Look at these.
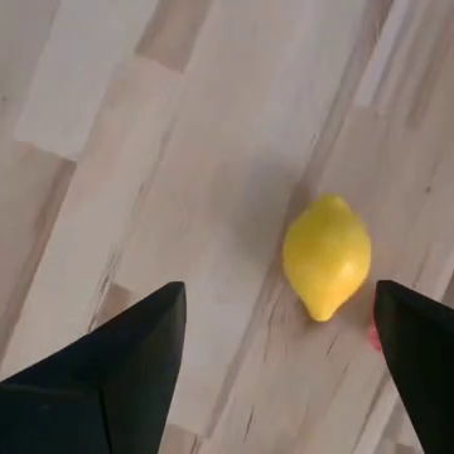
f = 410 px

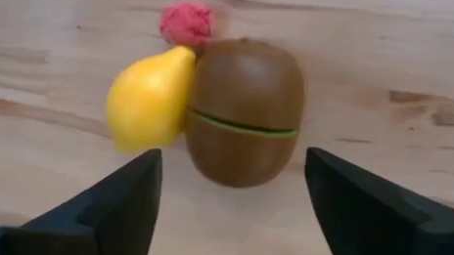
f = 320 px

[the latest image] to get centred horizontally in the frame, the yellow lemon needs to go right.
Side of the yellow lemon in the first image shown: right.
